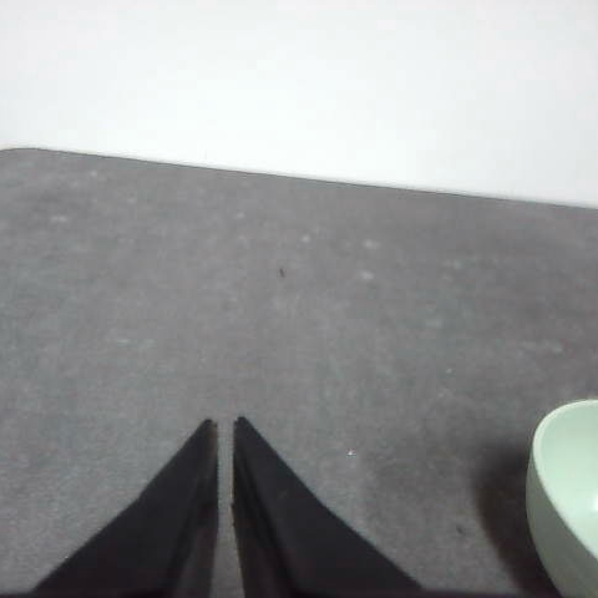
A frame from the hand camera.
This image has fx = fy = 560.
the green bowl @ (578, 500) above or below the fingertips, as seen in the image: Below.
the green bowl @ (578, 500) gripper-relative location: 17 centimeters to the right; 12 centimeters down; 13 centimeters forward.
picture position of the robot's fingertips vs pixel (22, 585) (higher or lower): Higher.
